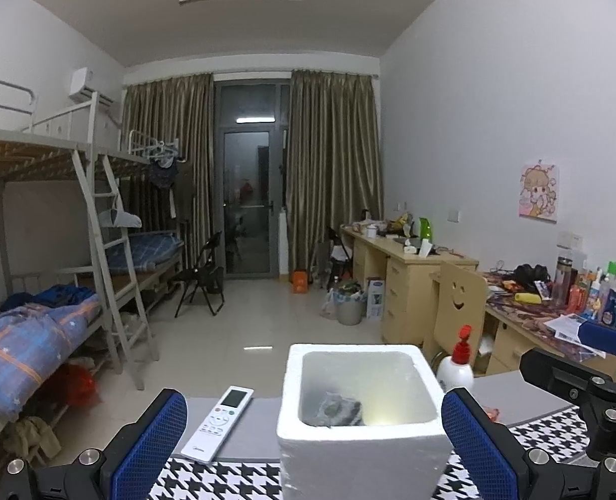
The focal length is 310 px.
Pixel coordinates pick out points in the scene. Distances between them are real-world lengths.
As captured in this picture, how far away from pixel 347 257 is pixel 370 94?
2.24 m

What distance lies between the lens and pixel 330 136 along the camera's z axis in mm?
3710

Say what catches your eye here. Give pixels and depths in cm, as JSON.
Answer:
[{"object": "white remote", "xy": [219, 423], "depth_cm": 41.1}, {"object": "white foam box", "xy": [364, 473], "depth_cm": 23.1}]

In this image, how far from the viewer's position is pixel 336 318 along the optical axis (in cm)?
273.8

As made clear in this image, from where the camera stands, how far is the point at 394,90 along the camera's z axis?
128.24 inches

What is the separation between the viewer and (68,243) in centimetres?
236.0

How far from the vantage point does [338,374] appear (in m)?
0.39

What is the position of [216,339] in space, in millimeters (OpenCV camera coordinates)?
(-739, 700, 2317)

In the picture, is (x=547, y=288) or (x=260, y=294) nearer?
(x=547, y=288)

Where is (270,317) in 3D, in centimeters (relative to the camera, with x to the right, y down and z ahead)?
(-34.4, 61.6, 279.0)

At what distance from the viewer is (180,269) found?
360.6cm

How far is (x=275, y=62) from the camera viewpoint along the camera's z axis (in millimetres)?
3479

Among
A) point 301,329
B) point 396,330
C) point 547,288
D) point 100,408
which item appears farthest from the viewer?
point 301,329

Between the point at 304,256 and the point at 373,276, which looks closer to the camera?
the point at 373,276

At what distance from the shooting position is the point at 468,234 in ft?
6.71

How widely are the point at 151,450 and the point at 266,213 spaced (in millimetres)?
3940

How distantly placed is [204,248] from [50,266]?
59.42 inches

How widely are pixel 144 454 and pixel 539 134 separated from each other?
6.308 feet
